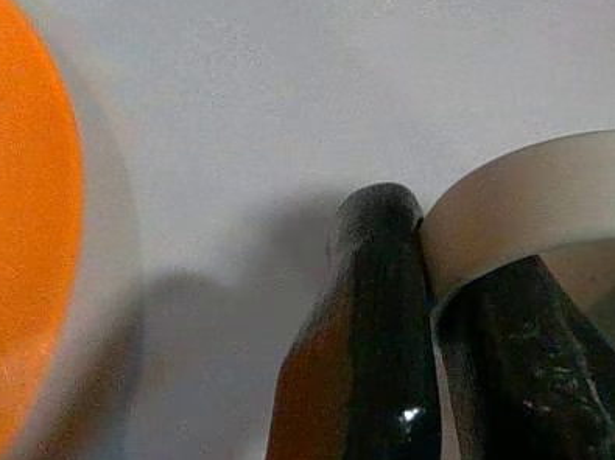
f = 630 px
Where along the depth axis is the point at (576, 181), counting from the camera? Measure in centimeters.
about 6.7 centimeters
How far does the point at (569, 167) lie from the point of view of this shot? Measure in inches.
about 2.7 inches
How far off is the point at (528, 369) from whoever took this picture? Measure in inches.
about 2.4 inches
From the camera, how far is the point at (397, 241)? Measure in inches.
about 2.9 inches
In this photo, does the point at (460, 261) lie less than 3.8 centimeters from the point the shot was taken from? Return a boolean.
false
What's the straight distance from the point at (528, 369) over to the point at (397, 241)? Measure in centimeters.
about 2.1 centimeters
